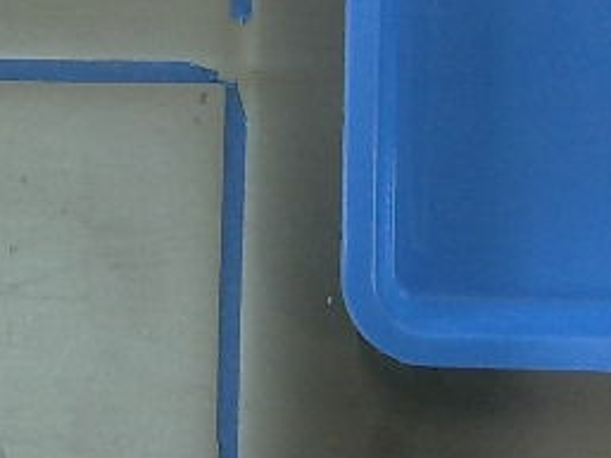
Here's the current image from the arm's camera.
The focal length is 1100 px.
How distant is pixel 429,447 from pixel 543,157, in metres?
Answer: 0.141
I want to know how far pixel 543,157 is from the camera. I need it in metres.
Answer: 0.504
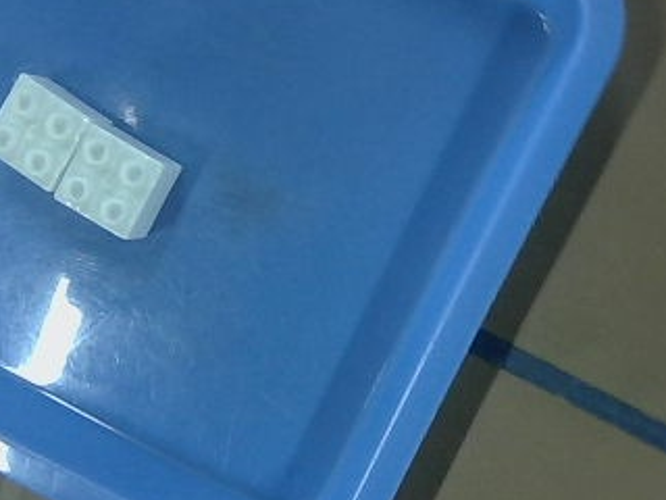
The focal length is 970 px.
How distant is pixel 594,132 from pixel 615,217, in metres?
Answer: 0.032
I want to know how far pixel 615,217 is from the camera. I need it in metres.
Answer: 0.349
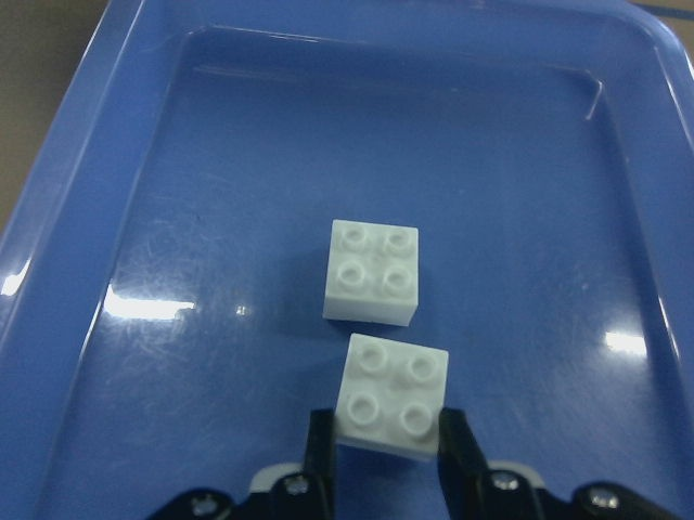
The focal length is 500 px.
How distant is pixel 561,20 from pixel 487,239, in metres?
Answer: 0.128
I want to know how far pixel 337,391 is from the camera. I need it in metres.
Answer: 0.174
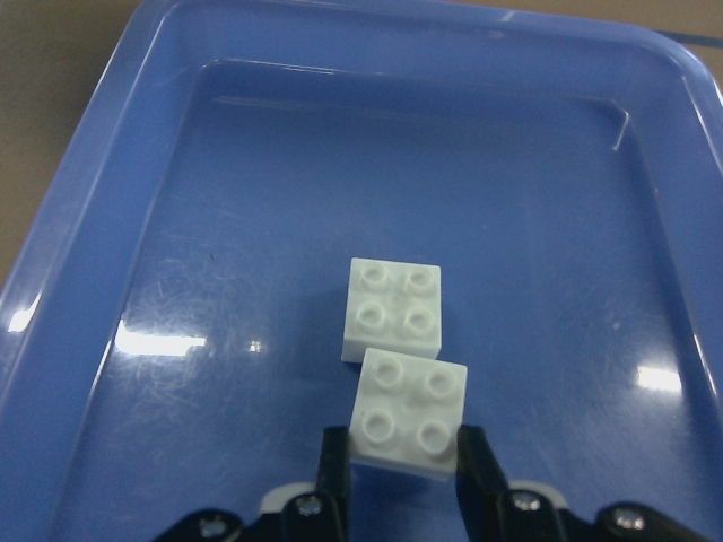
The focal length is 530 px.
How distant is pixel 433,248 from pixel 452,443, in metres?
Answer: 0.088
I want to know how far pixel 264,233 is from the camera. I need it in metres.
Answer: 0.212
